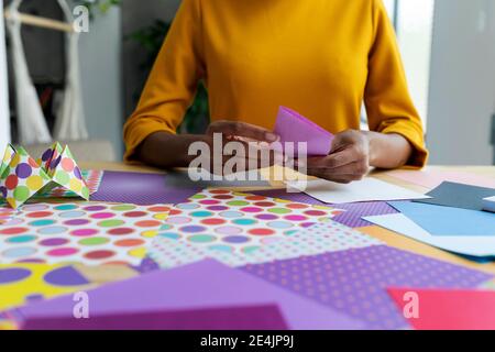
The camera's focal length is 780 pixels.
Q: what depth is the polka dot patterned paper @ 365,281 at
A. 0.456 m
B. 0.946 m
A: B. 0.946 m
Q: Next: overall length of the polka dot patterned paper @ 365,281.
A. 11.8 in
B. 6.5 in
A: A. 11.8 in
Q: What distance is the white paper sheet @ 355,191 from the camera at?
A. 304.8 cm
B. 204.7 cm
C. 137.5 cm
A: C. 137.5 cm
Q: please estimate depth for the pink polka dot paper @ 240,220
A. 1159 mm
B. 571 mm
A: A. 1159 mm
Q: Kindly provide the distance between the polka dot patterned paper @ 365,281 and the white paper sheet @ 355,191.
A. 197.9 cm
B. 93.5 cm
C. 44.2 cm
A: C. 44.2 cm
